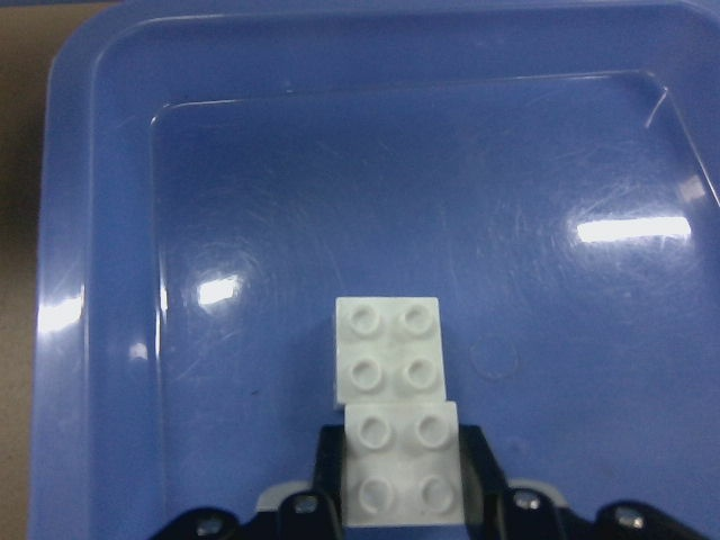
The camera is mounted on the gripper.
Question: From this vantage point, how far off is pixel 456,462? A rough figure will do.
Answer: ~6 in

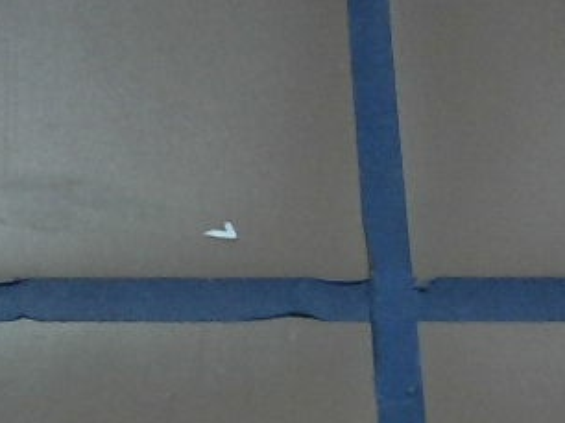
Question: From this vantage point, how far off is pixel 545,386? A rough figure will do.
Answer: ~7 in

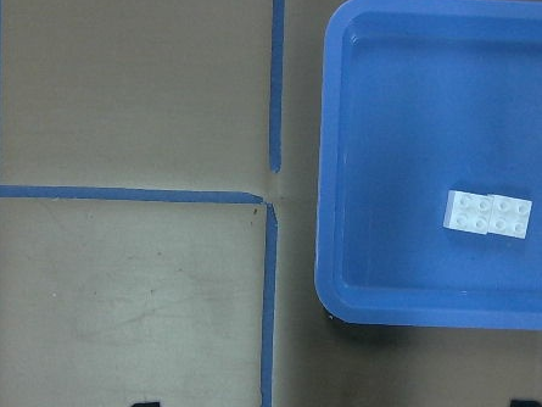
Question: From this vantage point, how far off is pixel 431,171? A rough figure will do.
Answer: ~19 in

